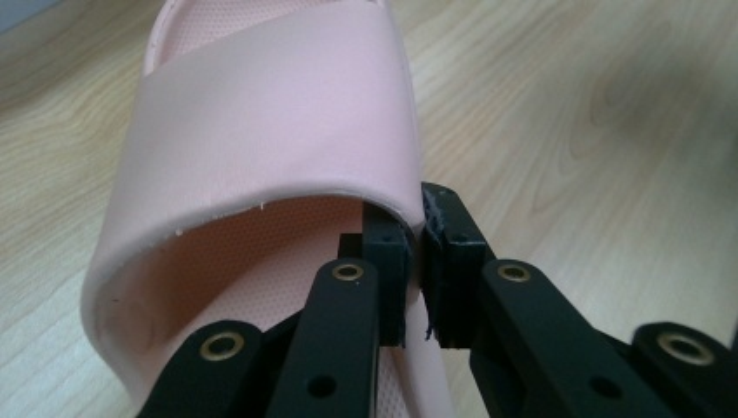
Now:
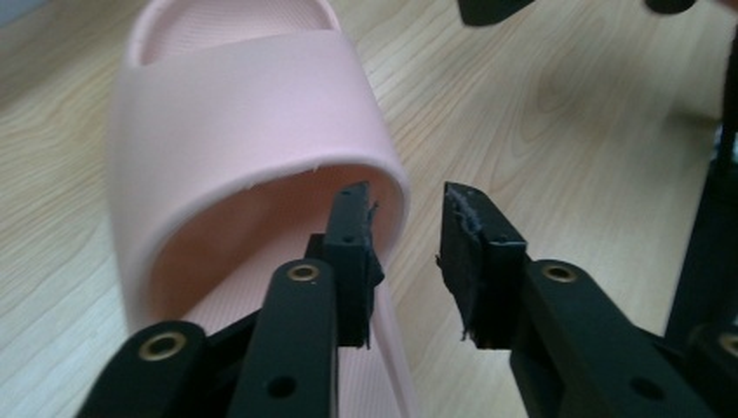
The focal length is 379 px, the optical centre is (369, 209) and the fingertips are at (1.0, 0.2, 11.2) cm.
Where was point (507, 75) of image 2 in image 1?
[558, 83]
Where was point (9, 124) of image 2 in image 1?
[37, 118]
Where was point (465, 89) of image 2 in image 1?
[512, 97]
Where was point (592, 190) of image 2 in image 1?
[646, 215]
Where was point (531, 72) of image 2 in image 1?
[585, 80]
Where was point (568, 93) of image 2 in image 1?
[624, 105]
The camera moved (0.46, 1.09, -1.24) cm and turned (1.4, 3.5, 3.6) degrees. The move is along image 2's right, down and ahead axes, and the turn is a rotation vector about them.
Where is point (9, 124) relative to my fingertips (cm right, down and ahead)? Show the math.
Same point in image 1: (37, 118)
Lens distortion: small
Without the rotation = (37, 118) rotated by (-1.4, -3.5, -3.6) degrees = (-10, 146)
Shift in y = 146 − 124 = 22 px
Pixels from centre = 146 − 209 = -63 px
Depth = (focal length × move down − pixels from centre × move ahead) ÷ shift = (379 × 1.09 − (-63) × (-1.24)) ÷ 22 = (413.11 − 78.12) ÷ 22 = 334.99 ÷ 22 = 15.2 cm
Right of the camera ≈ -14.6 cm
Down from the camera ≈ -3.4 cm
From the fingertips = (right, down, depth) − fingertips = (-14.6, -3.4, 15.2) − (1.0, 0.2, 11.2) = (-15.6, -3.6, 4.0) cm
Between the fingers? no
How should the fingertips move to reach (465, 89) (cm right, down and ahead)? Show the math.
Same point in image 1: (512, 97)
Lens distortion: small
Without the rotation = (512, 97) rotated by (-1.4, -3.5, -3.6) degrees = (478, 101)
Shift in x = 478 − 465 = 13 px
Pixels from centre = 478 − 369 = 109 px
Depth = (focal length × move right − pixels from centre × move ahead) ÷ shift = (379 × 0.46 − 109 × (-1.24)) ÷ 13 = (174.34 − (-135.16)) ÷ 13 = 309.5 ÷ 13 = 23.8 cm
Right of the camera = (x − centre x) × depth ÷ focal length = (465 − 369) × 23.8 ÷ 379 = 6.0 cm
Down from the camera = (y − centre y) × depth ÷ focal length = (89 − 209) × 23.8 ÷ 379 = -7.5 cm
From the fingertips = (right, down, depth) − fingertips = (6.0, -7.5, 23.8) − (1.0, 0.2, 11.2) = (5.0, -7.7, 12.6) cm
Between the fingers? no
